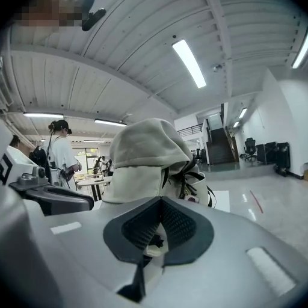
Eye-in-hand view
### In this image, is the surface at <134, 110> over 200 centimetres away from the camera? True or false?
true

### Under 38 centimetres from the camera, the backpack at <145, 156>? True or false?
true

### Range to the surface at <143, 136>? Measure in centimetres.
23.6 centimetres from the camera.

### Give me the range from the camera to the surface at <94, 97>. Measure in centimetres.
It's roughly 198.7 centimetres from the lens.

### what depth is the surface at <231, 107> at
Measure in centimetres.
261.3 centimetres, roughly.

